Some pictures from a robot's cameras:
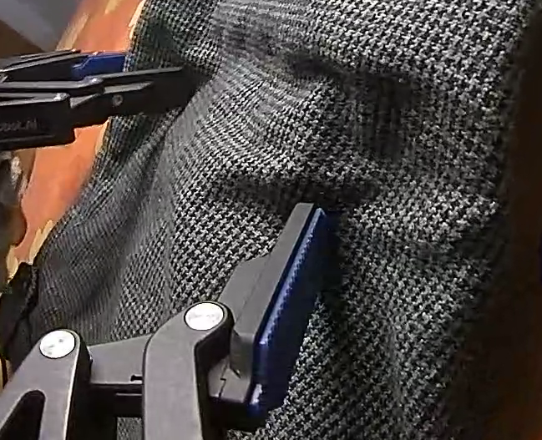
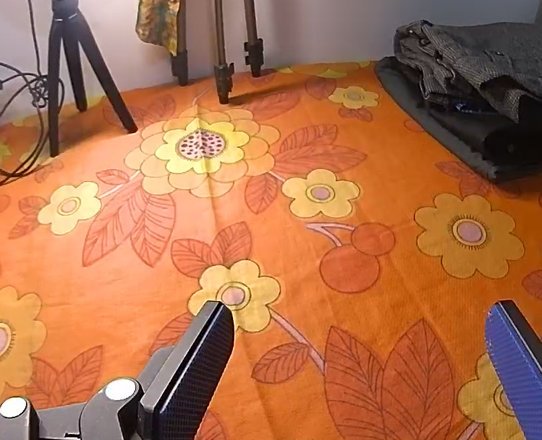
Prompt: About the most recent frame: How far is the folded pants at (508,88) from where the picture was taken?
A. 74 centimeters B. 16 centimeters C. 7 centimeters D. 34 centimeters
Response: D. 34 centimeters

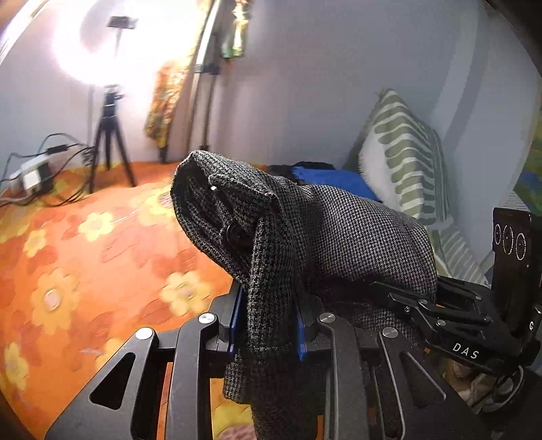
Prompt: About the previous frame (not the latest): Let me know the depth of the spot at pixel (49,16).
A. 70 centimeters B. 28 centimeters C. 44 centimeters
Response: C. 44 centimeters

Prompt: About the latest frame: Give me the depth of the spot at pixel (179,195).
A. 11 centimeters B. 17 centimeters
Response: A. 11 centimeters

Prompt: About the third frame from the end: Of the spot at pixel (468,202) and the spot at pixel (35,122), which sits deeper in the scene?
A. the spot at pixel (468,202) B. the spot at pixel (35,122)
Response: B. the spot at pixel (35,122)

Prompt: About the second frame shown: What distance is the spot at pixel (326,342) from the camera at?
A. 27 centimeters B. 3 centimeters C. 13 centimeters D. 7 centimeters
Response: A. 27 centimeters

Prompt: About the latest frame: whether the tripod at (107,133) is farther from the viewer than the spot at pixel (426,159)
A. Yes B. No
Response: B. No

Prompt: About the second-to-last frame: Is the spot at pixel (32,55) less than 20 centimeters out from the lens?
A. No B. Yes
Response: A. No

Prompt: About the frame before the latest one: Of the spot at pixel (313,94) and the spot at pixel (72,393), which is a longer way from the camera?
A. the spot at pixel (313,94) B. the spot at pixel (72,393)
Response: A. the spot at pixel (313,94)

